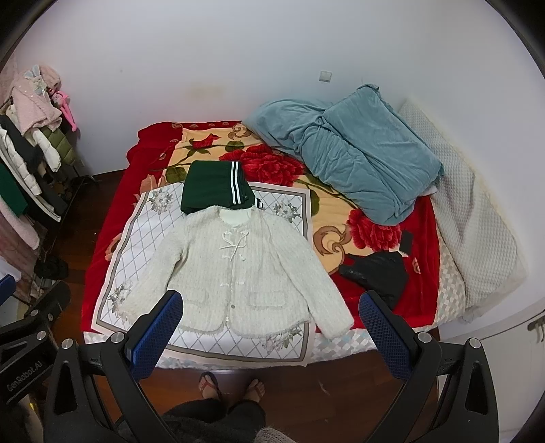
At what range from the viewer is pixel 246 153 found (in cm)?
109.8

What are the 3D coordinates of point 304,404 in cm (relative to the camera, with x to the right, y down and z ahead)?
(17.3, 91.5, 81.4)

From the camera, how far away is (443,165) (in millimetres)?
868

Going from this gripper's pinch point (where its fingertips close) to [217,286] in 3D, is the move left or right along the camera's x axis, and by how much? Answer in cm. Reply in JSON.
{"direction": "left", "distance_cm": 19.3}

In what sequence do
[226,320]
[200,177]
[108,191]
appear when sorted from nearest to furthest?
[226,320] → [200,177] → [108,191]

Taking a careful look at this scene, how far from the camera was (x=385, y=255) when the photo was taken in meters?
0.803

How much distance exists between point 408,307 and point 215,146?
4.239ft

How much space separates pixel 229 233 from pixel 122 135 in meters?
1.280

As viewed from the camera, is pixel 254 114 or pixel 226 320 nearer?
pixel 226 320

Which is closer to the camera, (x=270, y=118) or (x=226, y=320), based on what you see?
(x=226, y=320)

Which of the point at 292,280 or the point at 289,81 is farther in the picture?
the point at 289,81

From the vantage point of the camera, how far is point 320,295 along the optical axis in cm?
70.3

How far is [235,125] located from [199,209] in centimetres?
73.7

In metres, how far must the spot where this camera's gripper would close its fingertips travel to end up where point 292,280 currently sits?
0.630

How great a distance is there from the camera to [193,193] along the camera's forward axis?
840 mm

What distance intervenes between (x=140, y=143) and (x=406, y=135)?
1578 millimetres

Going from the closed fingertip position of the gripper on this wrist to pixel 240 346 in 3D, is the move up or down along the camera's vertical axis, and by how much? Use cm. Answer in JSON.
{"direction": "down", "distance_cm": 34.0}

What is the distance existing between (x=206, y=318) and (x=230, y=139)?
3.247ft

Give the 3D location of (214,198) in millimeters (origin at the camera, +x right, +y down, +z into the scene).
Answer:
(-240, -134, 846)

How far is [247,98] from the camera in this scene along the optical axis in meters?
1.167

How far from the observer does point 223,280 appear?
71.9 cm

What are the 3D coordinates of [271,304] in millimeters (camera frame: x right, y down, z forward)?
(-1, 253, 688)

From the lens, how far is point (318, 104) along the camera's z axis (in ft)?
3.342

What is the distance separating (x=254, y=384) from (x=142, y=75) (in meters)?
1.897

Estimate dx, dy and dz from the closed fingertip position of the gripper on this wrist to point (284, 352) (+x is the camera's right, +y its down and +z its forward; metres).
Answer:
(0.043, 0.367, 0.486)

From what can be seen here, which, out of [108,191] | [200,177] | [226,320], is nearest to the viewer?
[226,320]

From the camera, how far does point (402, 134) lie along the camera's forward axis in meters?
0.871
